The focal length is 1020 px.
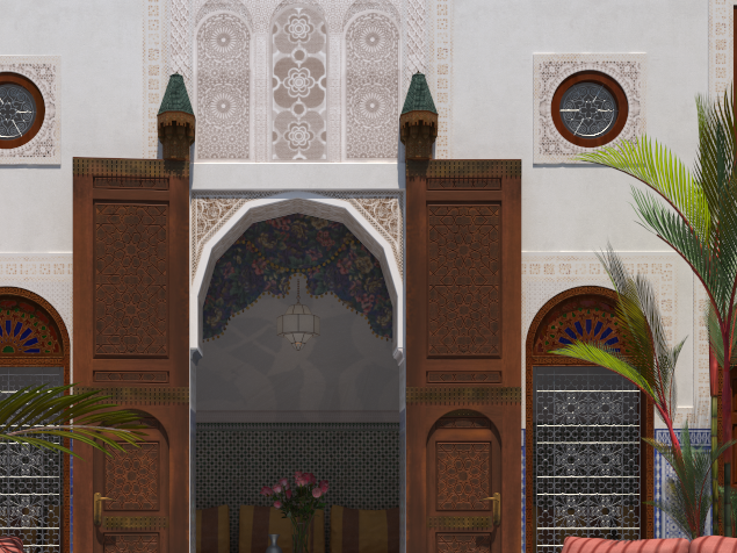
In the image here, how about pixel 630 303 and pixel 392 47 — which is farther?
pixel 392 47

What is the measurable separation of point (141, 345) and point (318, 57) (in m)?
1.71

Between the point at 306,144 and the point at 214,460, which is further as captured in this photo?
the point at 214,460

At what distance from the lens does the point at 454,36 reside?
18.3 feet

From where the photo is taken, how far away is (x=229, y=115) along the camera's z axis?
540cm

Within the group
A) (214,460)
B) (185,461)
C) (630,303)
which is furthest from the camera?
(214,460)

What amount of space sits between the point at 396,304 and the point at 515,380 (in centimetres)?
72

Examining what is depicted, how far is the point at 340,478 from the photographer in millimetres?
7301

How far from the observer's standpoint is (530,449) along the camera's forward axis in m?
5.13

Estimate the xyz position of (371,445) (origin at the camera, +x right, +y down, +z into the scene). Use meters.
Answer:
(0.03, 1.21, 7.37)

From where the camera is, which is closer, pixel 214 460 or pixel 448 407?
pixel 448 407

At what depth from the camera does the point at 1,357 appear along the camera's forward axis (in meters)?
5.06

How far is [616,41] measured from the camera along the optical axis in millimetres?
5612

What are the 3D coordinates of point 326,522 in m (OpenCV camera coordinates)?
(-0.29, 1.76, 7.22)

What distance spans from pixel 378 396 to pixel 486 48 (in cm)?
278

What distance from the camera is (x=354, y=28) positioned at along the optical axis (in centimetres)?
553

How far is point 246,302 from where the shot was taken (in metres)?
5.48

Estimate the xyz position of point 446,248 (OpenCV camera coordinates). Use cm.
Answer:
(38, -13, 526)

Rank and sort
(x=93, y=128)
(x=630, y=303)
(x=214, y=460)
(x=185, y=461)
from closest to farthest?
(x=630, y=303), (x=185, y=461), (x=93, y=128), (x=214, y=460)

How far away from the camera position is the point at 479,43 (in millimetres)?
5566

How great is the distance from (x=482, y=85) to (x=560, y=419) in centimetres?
292

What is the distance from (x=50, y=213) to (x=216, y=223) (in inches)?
33.2

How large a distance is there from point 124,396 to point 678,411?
2774mm
